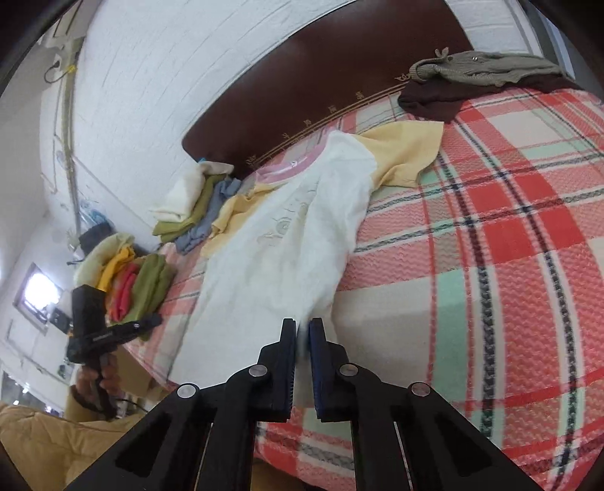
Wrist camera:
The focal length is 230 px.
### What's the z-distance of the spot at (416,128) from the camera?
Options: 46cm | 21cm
21cm

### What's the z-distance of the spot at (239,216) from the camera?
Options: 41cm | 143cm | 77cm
41cm

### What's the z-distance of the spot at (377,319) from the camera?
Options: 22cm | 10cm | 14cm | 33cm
14cm

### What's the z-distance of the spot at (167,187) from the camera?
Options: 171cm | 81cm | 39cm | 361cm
81cm

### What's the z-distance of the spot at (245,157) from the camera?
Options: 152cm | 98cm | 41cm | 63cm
63cm

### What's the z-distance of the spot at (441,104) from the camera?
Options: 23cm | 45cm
23cm

